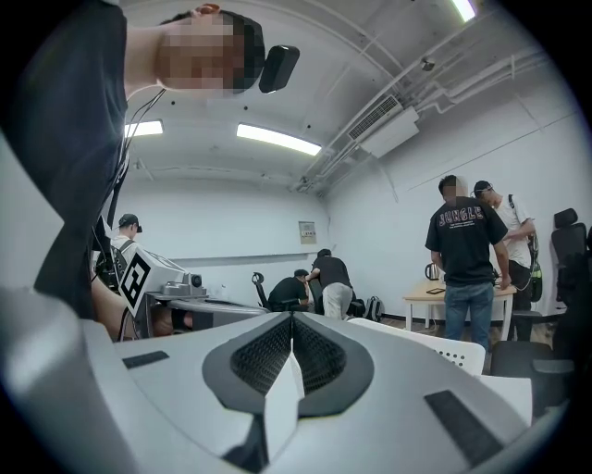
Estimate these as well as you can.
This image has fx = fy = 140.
The depth of the spot at (350, 170) is 2.90 m.
The spot at (399, 249) lies at roughly 2.16 m from the camera.
The spot at (386, 300) appears at a camera distance of 2.34 m.
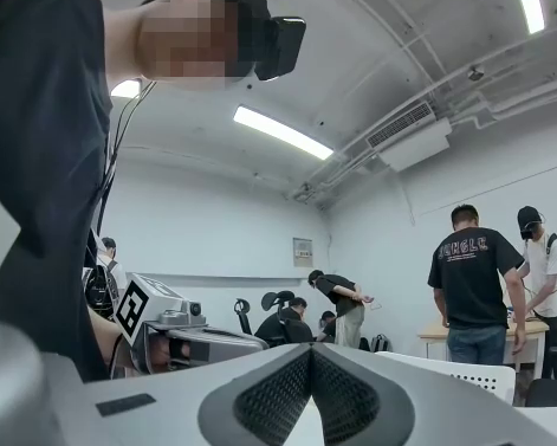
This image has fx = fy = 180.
The depth of the spot at (298, 273) is 3.29 m.
The spot at (277, 124) lies at roughly 1.88 m from the camera.
The spot at (447, 209) appears at a camera distance of 1.84 m.
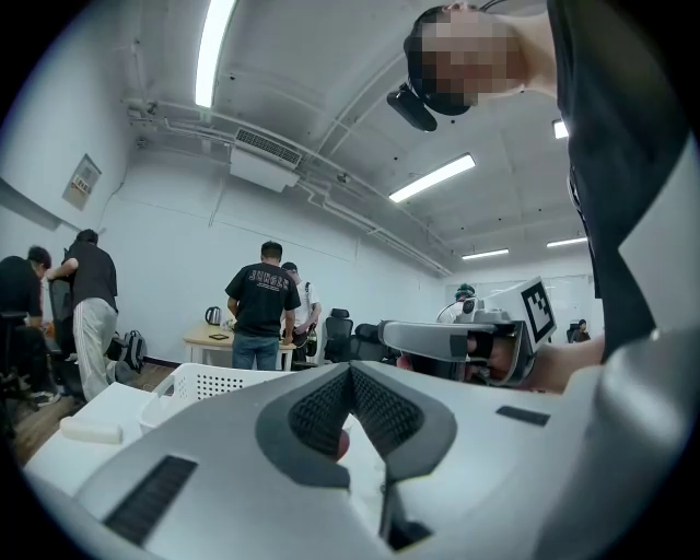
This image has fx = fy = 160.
The depth of the spot at (473, 270) is 5.07 m.
The spot at (489, 261) lies at roughly 4.66 m from the camera.
The spot at (388, 161) appears at a camera distance of 2.57 m.
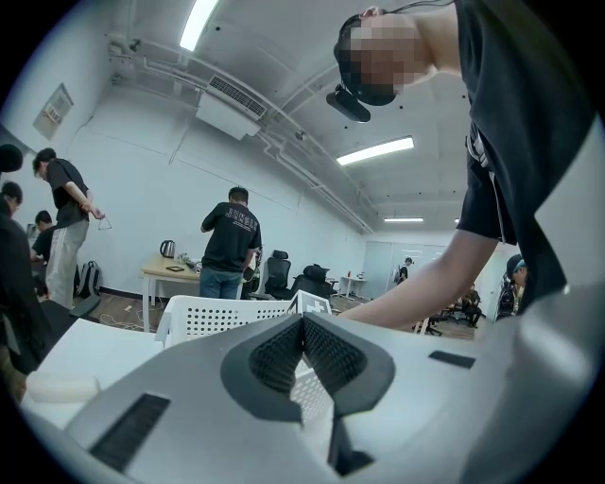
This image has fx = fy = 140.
The depth of the spot at (400, 262) is 4.95 m.
The spot at (243, 115) lies at roughly 1.61 m from the camera.
The spot at (366, 272) appears at a camera distance of 5.74 m.
